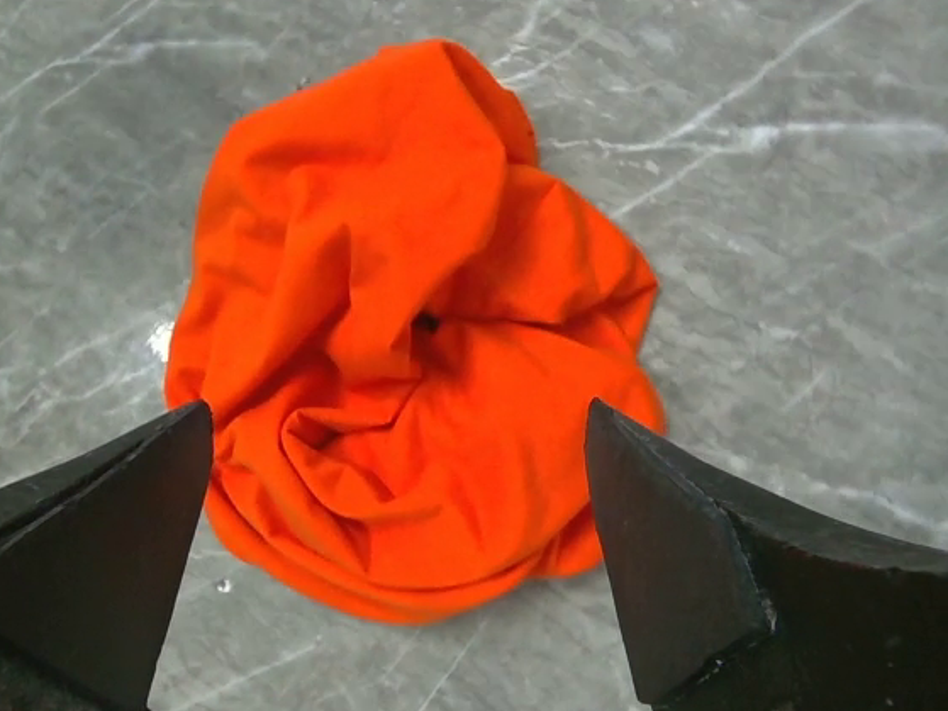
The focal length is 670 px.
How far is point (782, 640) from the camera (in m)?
0.067
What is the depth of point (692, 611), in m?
0.090
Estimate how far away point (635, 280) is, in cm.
32.2
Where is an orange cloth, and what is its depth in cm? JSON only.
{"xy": [411, 314], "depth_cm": 26.9}
